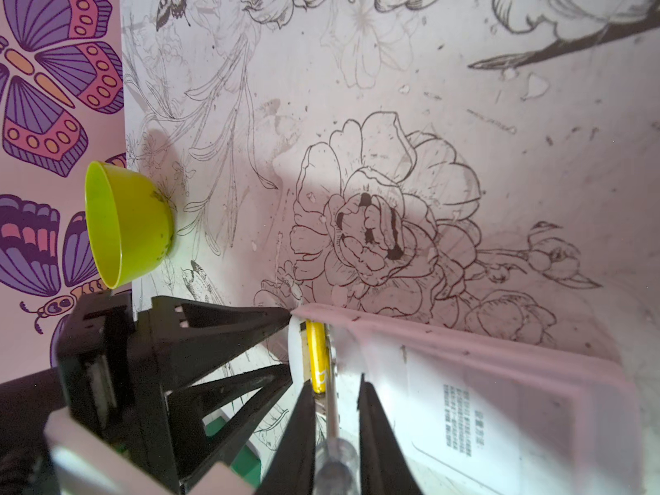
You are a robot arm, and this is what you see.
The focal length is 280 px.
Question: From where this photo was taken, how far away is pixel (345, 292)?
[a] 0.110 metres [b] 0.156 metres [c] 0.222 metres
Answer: b

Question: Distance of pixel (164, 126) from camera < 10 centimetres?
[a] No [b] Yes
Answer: a

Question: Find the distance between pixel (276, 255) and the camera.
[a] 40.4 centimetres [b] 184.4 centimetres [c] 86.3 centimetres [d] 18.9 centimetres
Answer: d

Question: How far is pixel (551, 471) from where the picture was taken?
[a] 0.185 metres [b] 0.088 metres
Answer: b

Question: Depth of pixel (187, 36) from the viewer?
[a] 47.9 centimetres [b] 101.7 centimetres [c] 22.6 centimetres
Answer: c

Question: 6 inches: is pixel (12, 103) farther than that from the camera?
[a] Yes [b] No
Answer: a

